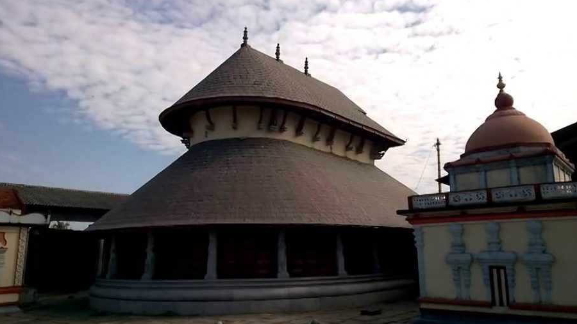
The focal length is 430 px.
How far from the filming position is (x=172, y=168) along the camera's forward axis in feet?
70.9

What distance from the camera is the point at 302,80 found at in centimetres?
2837

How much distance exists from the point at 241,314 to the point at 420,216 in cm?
762

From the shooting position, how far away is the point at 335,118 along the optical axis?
24.2 meters

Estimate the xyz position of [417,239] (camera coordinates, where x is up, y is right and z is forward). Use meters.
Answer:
(-2.46, 4.07, 13.69)

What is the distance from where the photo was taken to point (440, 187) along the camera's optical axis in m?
39.0

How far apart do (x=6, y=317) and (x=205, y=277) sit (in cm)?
772

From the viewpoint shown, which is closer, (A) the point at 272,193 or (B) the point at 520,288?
(B) the point at 520,288

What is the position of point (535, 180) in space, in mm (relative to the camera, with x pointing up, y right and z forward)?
(-580, 7870, 13754)

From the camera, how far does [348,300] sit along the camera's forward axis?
18.2 metres

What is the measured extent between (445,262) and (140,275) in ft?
42.4

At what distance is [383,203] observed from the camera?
74.5ft

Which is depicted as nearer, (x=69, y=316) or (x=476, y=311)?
(x=476, y=311)

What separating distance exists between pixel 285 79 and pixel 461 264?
16.0 m

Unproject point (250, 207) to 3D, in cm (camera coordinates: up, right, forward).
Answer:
(-181, -151, 1740)

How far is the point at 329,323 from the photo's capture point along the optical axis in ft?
47.6

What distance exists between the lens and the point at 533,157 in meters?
13.7

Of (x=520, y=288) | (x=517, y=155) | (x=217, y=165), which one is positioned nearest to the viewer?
(x=520, y=288)

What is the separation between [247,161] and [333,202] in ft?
14.8

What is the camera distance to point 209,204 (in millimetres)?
17564

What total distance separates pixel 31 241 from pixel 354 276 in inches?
750

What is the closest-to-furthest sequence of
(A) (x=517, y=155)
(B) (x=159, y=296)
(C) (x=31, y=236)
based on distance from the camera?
1. (A) (x=517, y=155)
2. (B) (x=159, y=296)
3. (C) (x=31, y=236)
